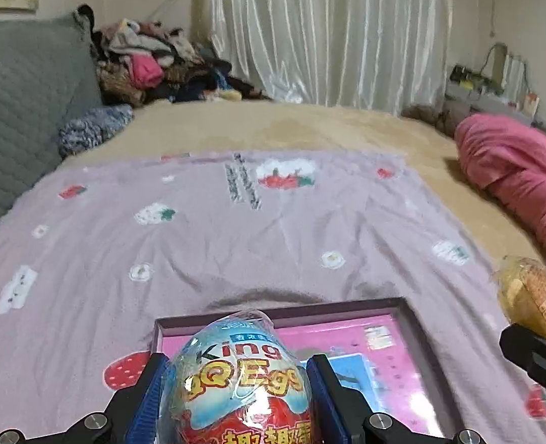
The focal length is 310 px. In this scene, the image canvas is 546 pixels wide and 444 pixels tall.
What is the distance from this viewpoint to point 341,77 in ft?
7.656

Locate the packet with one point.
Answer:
[544,307]

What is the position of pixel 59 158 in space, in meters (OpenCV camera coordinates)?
(-0.706, -0.250, 0.867)

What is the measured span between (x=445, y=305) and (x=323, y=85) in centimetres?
229.9

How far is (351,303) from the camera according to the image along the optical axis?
0.353 meters

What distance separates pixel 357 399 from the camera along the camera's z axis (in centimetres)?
7.5

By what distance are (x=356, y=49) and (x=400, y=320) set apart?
2504mm

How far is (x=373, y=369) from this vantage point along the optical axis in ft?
1.001

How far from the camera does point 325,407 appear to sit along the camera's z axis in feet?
0.245

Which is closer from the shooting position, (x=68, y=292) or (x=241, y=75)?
(x=68, y=292)

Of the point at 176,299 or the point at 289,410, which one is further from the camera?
the point at 176,299

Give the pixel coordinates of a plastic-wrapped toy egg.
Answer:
[244, 434]

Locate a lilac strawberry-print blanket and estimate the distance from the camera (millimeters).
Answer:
(196,246), 447 millimeters

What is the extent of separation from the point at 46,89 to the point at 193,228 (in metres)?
0.873

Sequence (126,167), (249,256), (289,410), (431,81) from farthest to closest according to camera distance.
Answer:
(431,81) > (126,167) > (249,256) > (289,410)

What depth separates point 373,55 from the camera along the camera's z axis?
2.287 meters

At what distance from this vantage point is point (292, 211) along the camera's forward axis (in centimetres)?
54.7

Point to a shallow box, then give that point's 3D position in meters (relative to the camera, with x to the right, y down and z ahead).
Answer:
(418, 333), at (0.178, 0.124, 0.328)

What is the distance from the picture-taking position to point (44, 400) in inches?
8.77

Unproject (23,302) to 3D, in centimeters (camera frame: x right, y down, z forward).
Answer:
(-34.9, 9.8, 32.5)

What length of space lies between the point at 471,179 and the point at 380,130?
1.493ft
